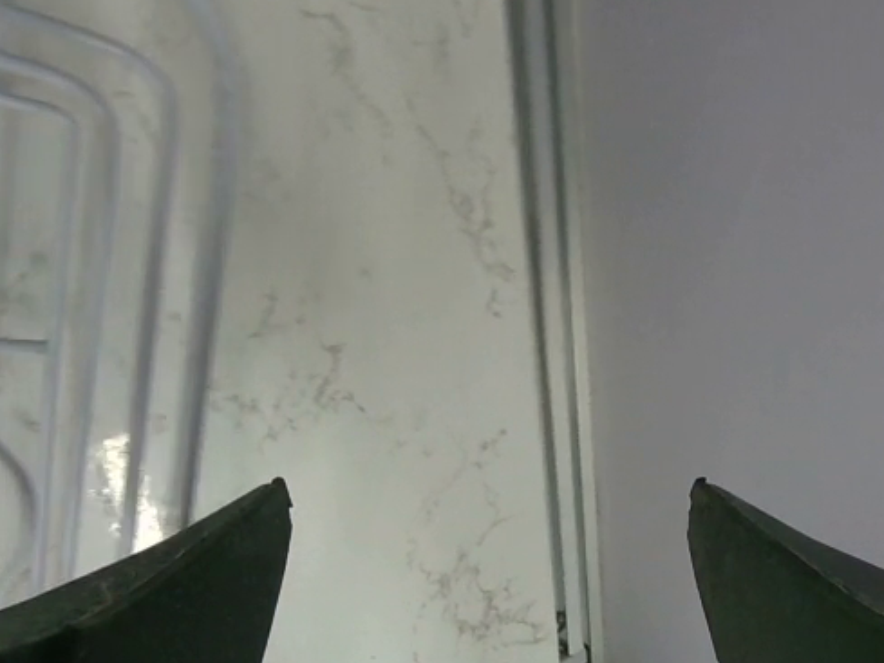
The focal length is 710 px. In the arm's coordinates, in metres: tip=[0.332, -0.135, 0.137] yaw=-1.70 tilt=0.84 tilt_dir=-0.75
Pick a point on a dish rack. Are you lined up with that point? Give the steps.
Dish rack: at (84, 114)
Spot straight below the gripper: (294, 401)
Gap right in the image ≈ -0.057 m
Gap up in the image ≈ 0.091 m
Image right, in the arm's axes = (cos(yaw), sin(yaw)) = (cos(-1.70), sin(-1.70)) = (-0.129, -0.992)
Image up, in the arm's axes = (-sin(yaw), cos(yaw)) = (0.992, -0.129)
Move = gap right × image right + gap up × image up = -0.057 × (-0.129, -0.992) + 0.091 × (0.992, -0.129) = (0.098, 0.045) m
Target = tip + move = (0.332, -0.135) + (0.098, 0.045) = (0.430, -0.090) m
Distance to move = √(0.098² + 0.045²) = 0.108 m
Lined up (within 0.02 m)? 0.108 ≥ 0.02, so no
